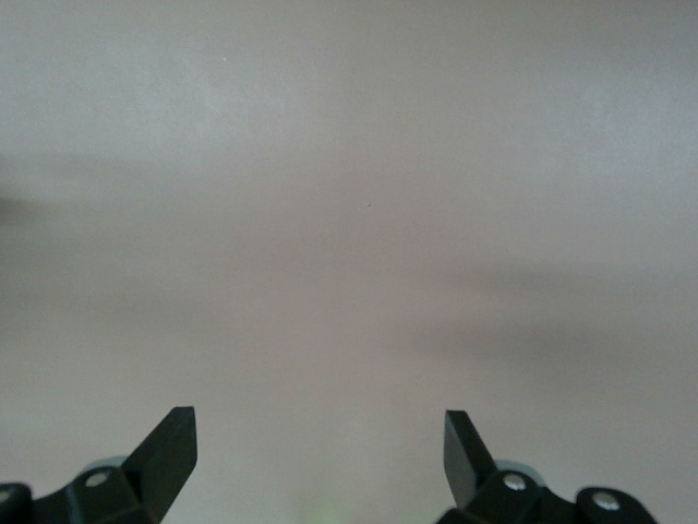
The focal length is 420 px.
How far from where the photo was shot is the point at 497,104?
19.62 inches

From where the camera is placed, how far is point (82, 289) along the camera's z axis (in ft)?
1.881

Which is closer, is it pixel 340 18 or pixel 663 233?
pixel 340 18

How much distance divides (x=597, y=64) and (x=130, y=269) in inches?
24.93

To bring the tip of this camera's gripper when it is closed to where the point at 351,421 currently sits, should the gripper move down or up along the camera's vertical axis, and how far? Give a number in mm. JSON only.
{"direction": "down", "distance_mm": 166}

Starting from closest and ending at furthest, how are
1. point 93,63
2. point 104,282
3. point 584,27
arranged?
1. point 584,27
2. point 93,63
3. point 104,282

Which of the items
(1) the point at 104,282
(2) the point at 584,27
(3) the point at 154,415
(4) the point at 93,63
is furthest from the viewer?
(3) the point at 154,415

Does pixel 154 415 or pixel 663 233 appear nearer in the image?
pixel 663 233

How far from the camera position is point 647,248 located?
1.731 feet

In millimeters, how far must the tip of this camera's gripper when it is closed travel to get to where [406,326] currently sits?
411

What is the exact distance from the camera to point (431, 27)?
48.3cm

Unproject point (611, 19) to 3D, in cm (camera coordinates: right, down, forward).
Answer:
(29.3, -27.6, 47.3)

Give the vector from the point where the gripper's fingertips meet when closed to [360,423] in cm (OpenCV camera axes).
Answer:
(2.3, 16.7, 43.7)

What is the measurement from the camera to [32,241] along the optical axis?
56.1 centimetres

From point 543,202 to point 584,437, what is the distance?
339mm

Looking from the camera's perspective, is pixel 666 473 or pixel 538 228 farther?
pixel 666 473

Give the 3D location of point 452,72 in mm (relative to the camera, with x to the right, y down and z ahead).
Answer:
(118, -224, 493)

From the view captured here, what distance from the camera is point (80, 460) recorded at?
63.6cm

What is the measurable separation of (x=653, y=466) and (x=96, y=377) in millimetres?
807

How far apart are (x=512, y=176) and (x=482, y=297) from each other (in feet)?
0.517

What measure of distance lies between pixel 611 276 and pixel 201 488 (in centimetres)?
65.9

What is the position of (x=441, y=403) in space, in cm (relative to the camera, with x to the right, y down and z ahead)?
(12.5, 19.5, 58.8)

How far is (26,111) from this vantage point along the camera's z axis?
0.523m

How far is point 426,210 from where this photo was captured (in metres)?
0.530

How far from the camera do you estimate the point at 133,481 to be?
0.370 feet

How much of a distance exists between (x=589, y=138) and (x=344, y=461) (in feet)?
1.781

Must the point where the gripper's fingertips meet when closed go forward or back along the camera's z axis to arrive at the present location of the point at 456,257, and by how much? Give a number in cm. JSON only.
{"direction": "forward", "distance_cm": 37.8}
